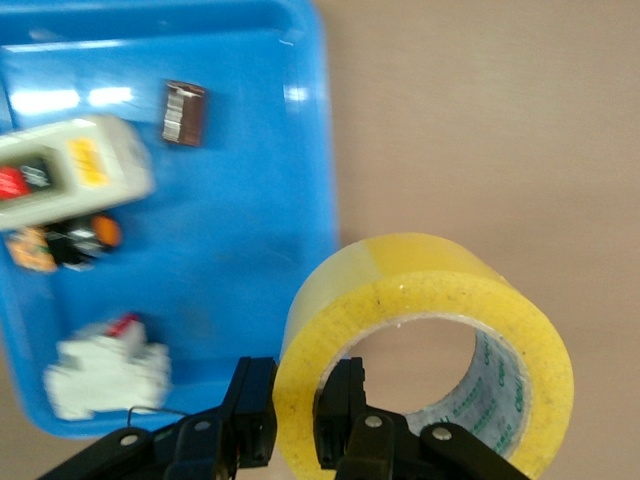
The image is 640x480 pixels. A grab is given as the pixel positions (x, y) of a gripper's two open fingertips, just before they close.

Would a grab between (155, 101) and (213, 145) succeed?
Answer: Yes

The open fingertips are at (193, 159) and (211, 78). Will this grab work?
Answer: Yes

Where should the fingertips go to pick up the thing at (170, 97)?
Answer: [[185, 164], [192, 64]]

